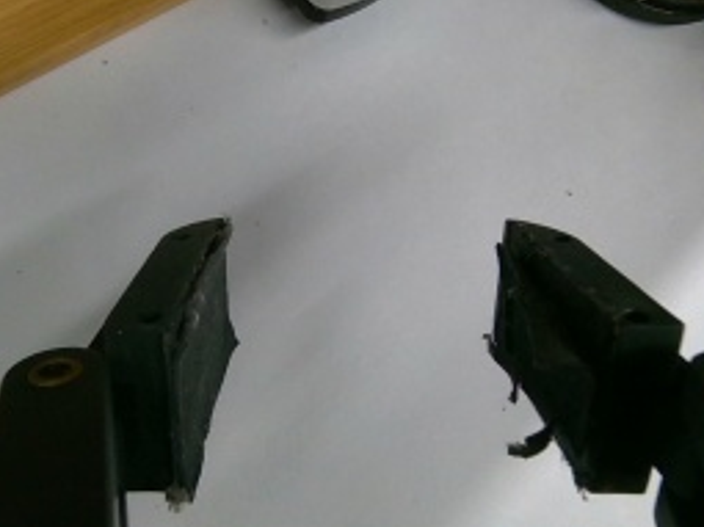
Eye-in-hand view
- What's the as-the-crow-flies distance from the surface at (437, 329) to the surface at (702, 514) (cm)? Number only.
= 12.6
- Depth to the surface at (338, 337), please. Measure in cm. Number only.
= 18.2
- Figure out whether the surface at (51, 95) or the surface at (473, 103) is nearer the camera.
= surface at (51, 95)
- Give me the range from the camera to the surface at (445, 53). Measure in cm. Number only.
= 21.3
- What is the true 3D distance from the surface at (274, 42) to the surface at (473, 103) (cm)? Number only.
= 7.4
